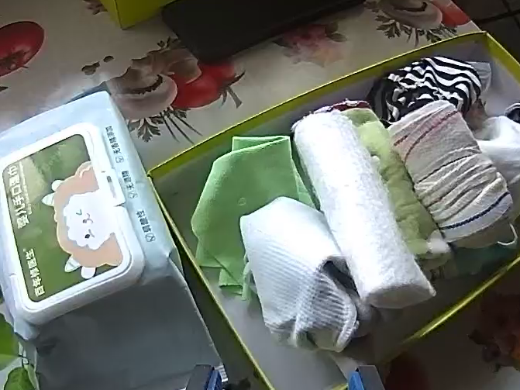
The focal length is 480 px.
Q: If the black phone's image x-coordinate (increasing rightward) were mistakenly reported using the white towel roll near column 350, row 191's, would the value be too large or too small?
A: Too large.
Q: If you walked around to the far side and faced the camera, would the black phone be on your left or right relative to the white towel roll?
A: Right.
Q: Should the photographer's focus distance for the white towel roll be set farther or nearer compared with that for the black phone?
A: Nearer.
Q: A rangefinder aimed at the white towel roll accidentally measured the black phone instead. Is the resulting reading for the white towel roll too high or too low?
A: Too high.
